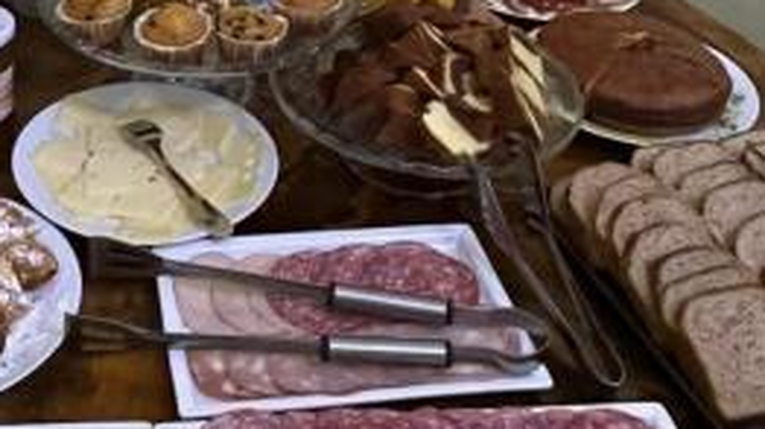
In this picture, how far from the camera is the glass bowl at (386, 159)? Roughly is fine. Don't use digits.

One hundred thirty-eight centimetres.

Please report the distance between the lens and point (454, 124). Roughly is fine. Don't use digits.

One hundred thirty-nine centimetres.

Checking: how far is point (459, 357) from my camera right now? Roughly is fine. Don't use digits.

One hundred twenty-five centimetres.

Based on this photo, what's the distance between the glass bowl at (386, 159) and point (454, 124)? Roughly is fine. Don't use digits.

Six centimetres.

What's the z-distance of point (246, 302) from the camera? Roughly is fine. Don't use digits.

One hundred thirty centimetres.

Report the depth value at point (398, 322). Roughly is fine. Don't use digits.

One hundred twenty-eight centimetres.

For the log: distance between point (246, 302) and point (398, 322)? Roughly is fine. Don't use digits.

Eleven centimetres.

